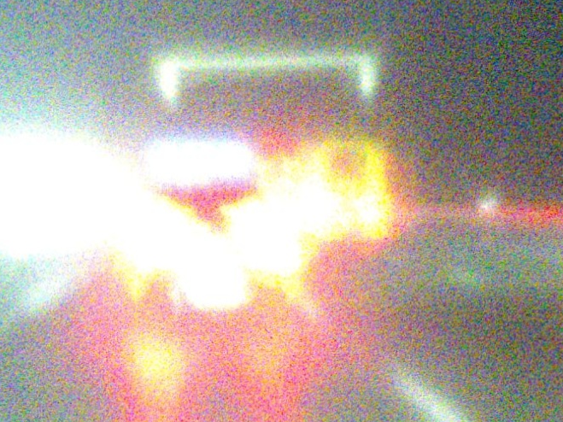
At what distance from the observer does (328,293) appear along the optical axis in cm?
3094

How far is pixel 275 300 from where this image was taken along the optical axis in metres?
30.7

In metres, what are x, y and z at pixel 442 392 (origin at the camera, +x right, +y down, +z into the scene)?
(1.22, 1.36, 22.13)

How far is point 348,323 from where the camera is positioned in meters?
31.0

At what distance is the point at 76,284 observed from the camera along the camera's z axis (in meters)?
30.7

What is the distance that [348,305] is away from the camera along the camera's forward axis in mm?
30789

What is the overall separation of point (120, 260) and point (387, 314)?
9.44 ft

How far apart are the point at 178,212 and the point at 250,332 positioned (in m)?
1.49

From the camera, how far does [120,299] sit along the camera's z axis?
30.9 metres

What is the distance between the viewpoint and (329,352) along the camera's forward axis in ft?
101

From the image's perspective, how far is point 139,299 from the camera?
3082 cm

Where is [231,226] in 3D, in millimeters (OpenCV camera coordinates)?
(-527, 163, 30827)

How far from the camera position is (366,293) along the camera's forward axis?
1217 inches

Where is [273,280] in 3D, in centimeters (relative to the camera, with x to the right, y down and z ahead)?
(-8, 73, 3070)
